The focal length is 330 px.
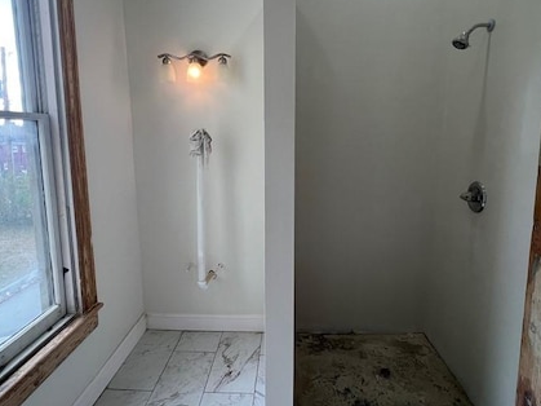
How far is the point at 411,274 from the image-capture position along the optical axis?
2219mm

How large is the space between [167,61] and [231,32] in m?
0.44

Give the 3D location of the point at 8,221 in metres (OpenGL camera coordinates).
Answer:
(-1.02, -0.06, -1.33)

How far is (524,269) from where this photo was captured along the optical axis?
1274 millimetres

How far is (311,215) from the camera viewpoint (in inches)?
85.9

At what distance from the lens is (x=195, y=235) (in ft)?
7.45

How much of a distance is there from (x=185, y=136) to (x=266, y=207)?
119 cm

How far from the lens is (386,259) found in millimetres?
2207

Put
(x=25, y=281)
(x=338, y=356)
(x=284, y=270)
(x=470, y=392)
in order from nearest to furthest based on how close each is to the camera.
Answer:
(x=284, y=270) → (x=25, y=281) → (x=470, y=392) → (x=338, y=356)

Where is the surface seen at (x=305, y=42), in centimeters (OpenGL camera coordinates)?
(22, 100, -194)

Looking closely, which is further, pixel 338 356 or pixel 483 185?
pixel 338 356

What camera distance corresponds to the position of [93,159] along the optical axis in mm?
1731

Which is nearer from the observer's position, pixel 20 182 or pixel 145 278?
pixel 20 182

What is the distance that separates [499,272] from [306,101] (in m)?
1.36

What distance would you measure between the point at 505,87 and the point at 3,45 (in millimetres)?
2081

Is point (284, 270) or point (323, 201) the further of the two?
point (323, 201)

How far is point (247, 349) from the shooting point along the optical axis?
7.16ft

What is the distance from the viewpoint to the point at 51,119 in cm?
147

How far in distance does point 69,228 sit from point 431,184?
81.3 inches

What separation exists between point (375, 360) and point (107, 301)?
1610 mm

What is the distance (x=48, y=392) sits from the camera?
1.47m

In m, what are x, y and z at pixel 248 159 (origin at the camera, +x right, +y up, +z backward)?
(-0.14, 0.29, -2.12)

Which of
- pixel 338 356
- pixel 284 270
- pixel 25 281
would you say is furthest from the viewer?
pixel 338 356
